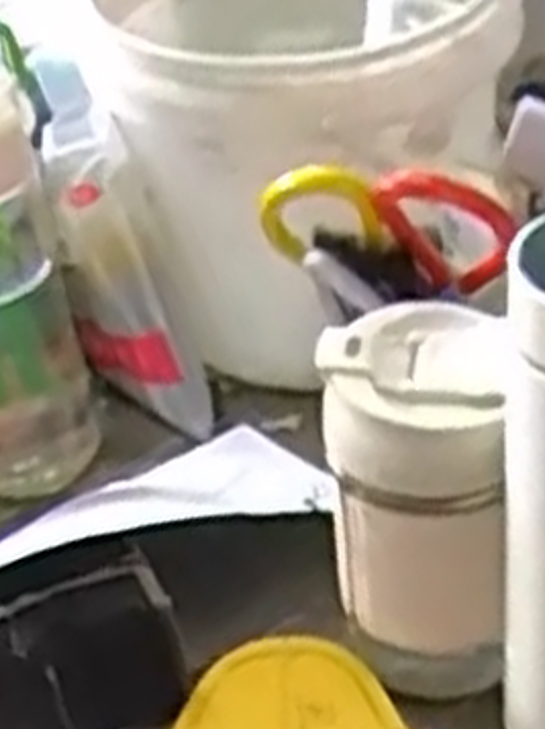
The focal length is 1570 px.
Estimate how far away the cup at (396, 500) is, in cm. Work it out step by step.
Opposite edges: (409, 300), (409, 695)
Physical size ≈ 15.8 cm
Apparent size = 695 - 300 = 395 px
Distance from the camera = focal length * physical size / apparent size = 1570 * 15.8 / 395 = 62.8 cm
